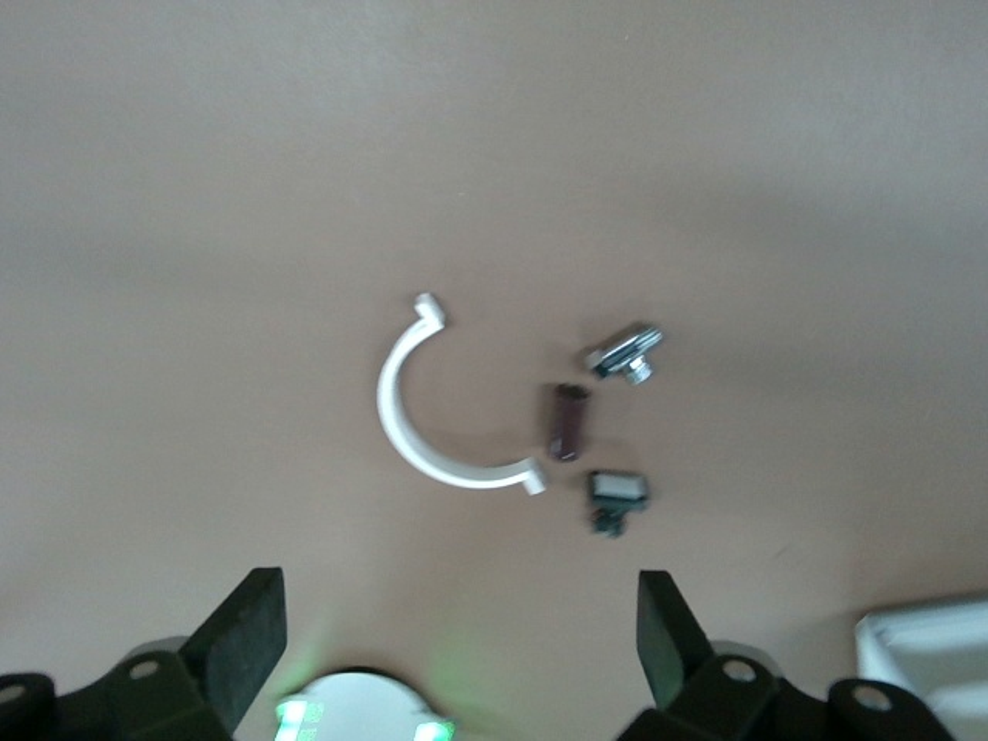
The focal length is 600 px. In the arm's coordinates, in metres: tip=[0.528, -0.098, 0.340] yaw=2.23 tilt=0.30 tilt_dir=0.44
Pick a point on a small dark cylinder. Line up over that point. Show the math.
Small dark cylinder: at (571, 397)
Where the gripper would land: (512, 298)
Offset right in the picture ≈ 0.049 m
Offset up in the picture ≈ -0.079 m
Picture right, in the arm's axes = (cos(yaw), sin(yaw)) = (cos(2.23), sin(2.23)) = (-0.612, 0.790)
Picture up, in the arm's axes = (-sin(yaw), cos(yaw)) = (-0.790, -0.612)
Move = offset right × picture right + offset up × picture up = 0.049 × (-0.612, 0.790) + (-0.079) × (-0.790, -0.612) = (0.032, 0.087) m
Target = tip + move = (0.528, -0.098) + (0.032, 0.087) = (0.560, -0.011) m
Distance to move = √(0.032² + 0.087²) = 0.093 m
Lined up before the move (within 0.02 m)? 0.093 ≥ 0.02, so no
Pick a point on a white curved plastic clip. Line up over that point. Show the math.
White curved plastic clip: at (417, 451)
Where the gripper would land: (512, 298)
Offset right in the picture ≈ -0.085 m
Offset up in the picture ≈ -0.135 m
Picture right, in the arm's axes = (cos(yaw), sin(yaw)) = (cos(2.23), sin(2.23)) = (-0.612, 0.790)
Picture up, in the arm's axes = (-sin(yaw), cos(yaw)) = (-0.790, -0.612)
Move = offset right × picture right + offset up × picture up = -0.085 × (-0.612, 0.790) + (-0.135) × (-0.790, -0.612) = (0.159, 0.015) m
Target = tip + move = (0.528, -0.098) + (0.159, 0.015) = (0.687, -0.083) m
Distance to move = √(0.159² + 0.015²) = 0.160 m
Lined up before the move (within 0.02 m)? 0.160 ≥ 0.02, so no
